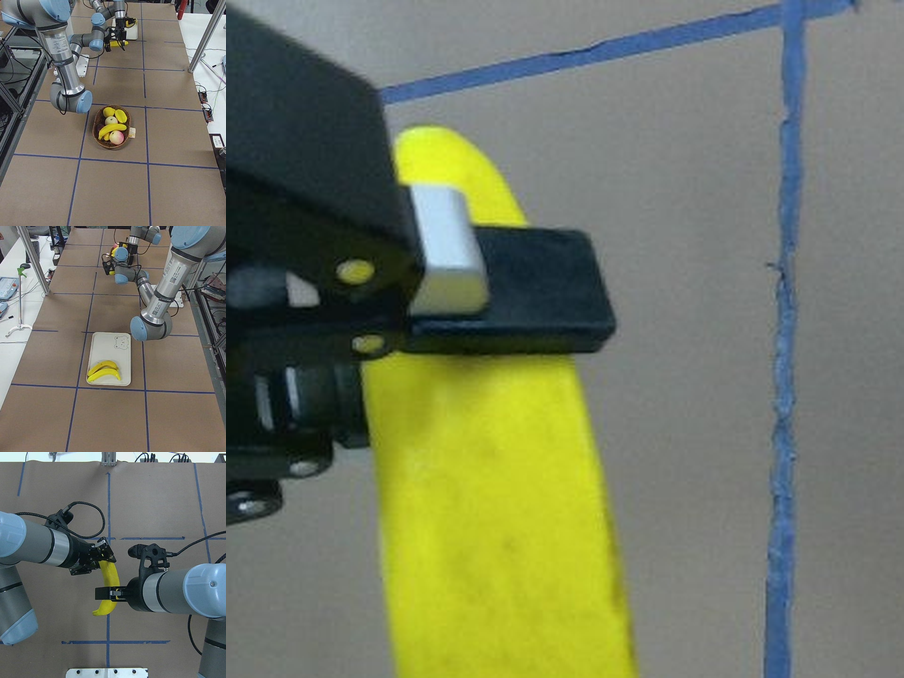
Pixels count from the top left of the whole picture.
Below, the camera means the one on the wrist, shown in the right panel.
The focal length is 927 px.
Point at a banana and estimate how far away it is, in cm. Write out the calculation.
Pixel: (509, 568)
Opposite edges: (389, 625), (623, 598)
Apparent size = √((623 - 389)² + (625 - 598)²) = 236 px
True size ≈ 3.8 cm
Distance from the camera = focal length × true size / apparent size = 927 × 3.8 / 236 = 14.9 cm
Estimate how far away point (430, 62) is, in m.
0.478
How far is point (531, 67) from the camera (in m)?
0.447
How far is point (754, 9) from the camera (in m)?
0.395
